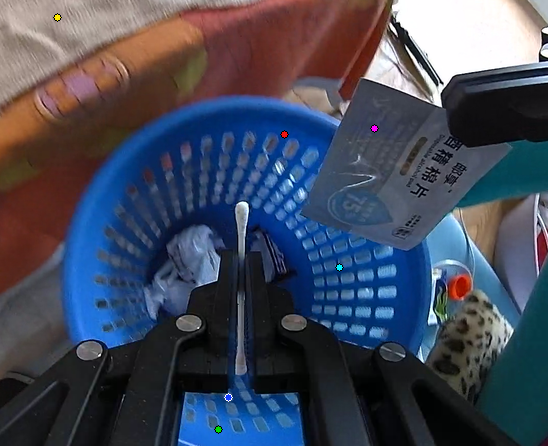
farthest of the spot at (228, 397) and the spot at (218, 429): the spot at (228, 397)
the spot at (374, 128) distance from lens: 100 mm
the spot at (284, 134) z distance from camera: 242 mm
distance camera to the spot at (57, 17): 131 mm
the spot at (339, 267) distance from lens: 334 mm
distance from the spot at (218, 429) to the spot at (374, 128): 209 mm
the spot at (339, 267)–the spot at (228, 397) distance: 173 mm
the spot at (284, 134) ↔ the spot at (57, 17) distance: 188 mm
